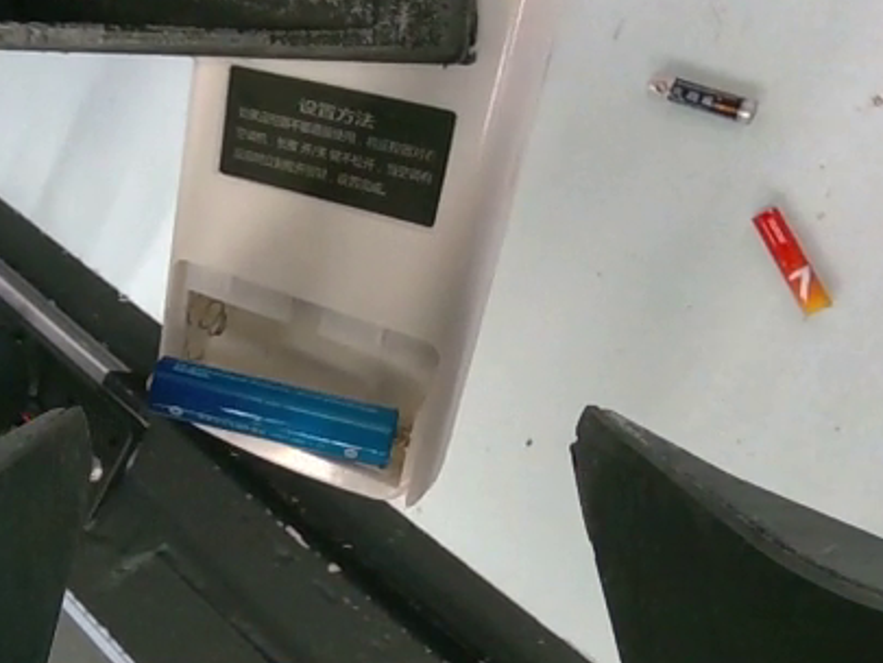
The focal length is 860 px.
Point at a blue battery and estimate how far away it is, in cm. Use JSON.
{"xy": [188, 391], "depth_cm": 15.0}
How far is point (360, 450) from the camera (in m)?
0.140
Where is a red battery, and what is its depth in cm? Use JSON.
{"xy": [799, 275], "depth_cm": 32.0}
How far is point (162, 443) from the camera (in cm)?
46.4
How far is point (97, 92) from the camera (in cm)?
51.0
